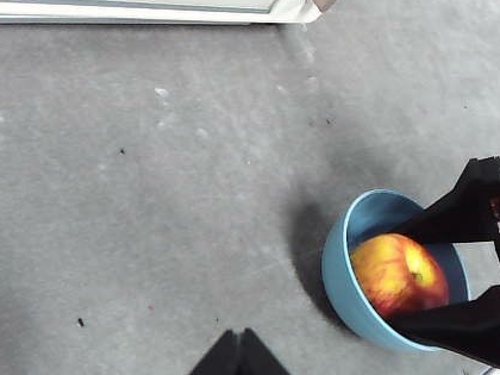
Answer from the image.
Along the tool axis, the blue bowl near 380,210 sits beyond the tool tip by 30cm.
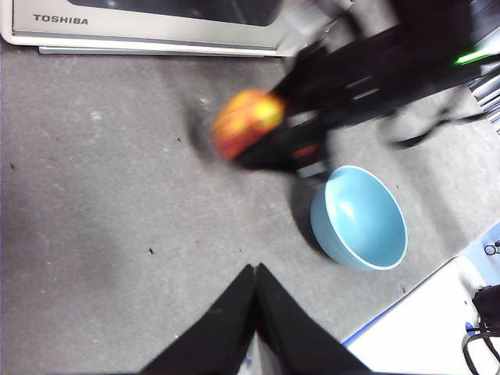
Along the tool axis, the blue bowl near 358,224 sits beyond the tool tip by 30cm.
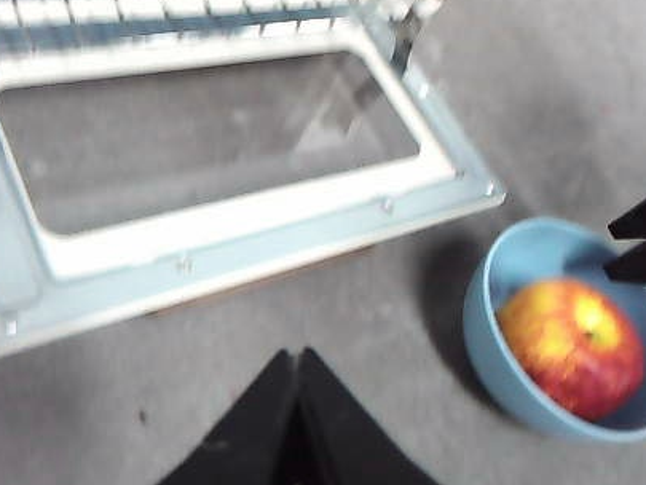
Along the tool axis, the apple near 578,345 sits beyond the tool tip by 21cm.
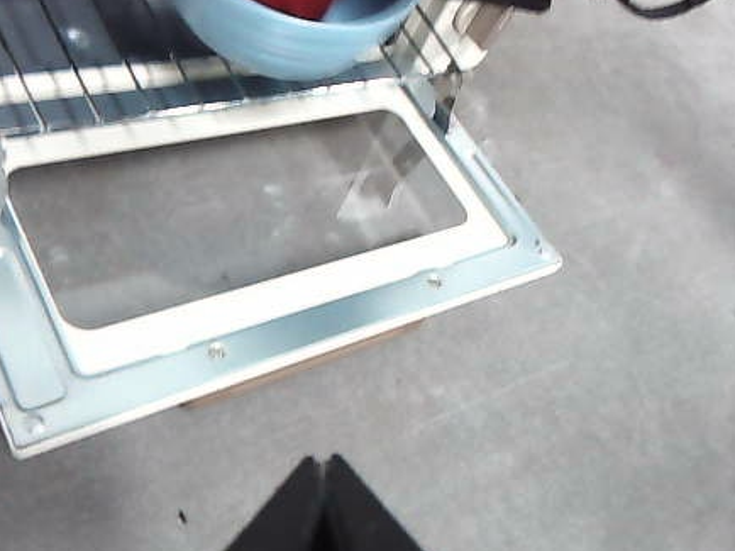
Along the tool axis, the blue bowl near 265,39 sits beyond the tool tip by 23cm.
